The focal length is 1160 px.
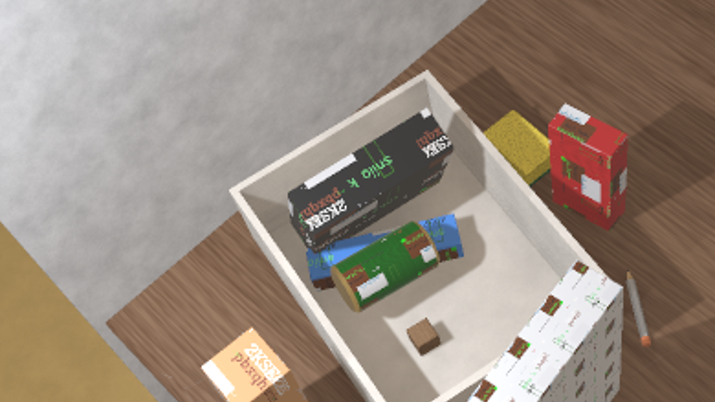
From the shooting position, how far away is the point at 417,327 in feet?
4.65

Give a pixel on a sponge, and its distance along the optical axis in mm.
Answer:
(521, 145), 1527 mm

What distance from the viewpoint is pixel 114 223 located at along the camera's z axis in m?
1.76

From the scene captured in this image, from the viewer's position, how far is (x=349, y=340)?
1458mm

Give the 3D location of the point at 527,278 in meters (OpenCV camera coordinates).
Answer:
(0.216, 0.098, 1.459)

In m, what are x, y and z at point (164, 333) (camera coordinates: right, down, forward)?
(-0.250, 0.172, 1.517)

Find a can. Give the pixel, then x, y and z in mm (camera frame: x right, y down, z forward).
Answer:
(385, 267), at (34, 79, 1389)

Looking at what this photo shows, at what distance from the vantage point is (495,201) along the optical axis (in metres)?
1.53

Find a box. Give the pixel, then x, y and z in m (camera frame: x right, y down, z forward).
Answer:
(371, 182), at (0.017, -0.021, 1.384)

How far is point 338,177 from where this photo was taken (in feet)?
4.54

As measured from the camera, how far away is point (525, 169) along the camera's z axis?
1.51 m

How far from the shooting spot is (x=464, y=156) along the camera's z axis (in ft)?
5.07

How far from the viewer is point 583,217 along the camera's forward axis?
149.2 centimetres
